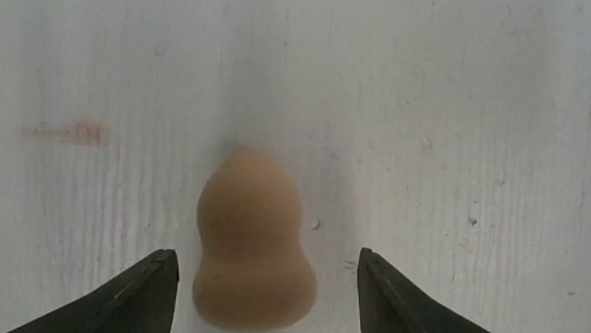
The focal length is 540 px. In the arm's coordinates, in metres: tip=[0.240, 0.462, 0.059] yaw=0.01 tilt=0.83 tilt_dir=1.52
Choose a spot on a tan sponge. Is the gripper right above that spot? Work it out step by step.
Tan sponge: at (253, 244)
Going straight down, the gripper lands at: (265, 256)
Offset right in the picture ≈ -0.003 m
Offset up in the picture ≈ 0.003 m
Picture right, in the arm's axes = (cos(yaw), sin(yaw)) = (cos(0.01), sin(0.01)) = (1.000, 0.010)
Picture up, in the arm's axes = (-sin(yaw), cos(yaw)) = (-0.010, 1.000)
Move = offset right × picture right + offset up × picture up = -0.003 × (1.000, 0.010) + 0.003 × (-0.010, 1.000) = (-0.003, 0.003) m
Goal = tip + move = (0.240, 0.462) + (-0.003, 0.003) = (0.237, 0.465) m
Length of the move = √((-0.003)² + 0.003²) = 0.004 m
Lined up (within 0.02 m)? 0.004 < 0.02, so yes
